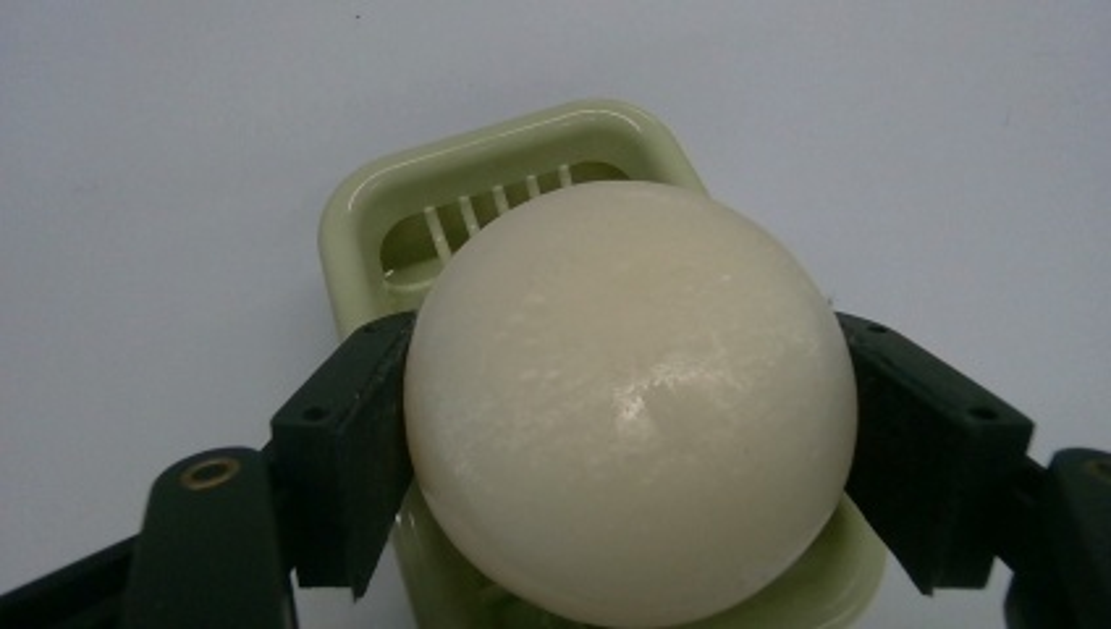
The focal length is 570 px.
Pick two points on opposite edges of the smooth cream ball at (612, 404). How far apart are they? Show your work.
True size ≈ 6.0 cm
Endpoints: (407, 404), (855, 404)
Size in pixels = 855 - 407 = 448 px
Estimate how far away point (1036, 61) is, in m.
0.187
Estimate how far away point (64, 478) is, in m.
0.133
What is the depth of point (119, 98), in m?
0.176
